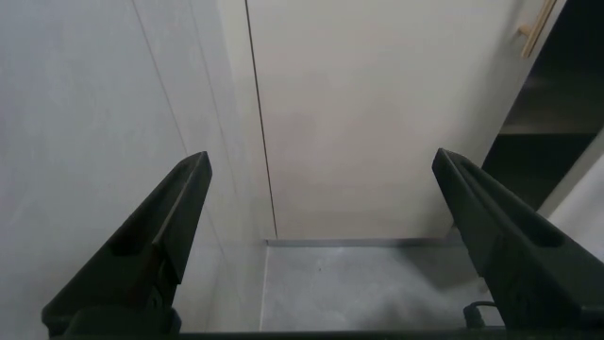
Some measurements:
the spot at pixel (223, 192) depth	37.3 centimeters
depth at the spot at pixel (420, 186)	59.0 centimeters
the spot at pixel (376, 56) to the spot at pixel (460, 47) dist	11.2 centimeters
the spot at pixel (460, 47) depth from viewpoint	40.5 centimeters
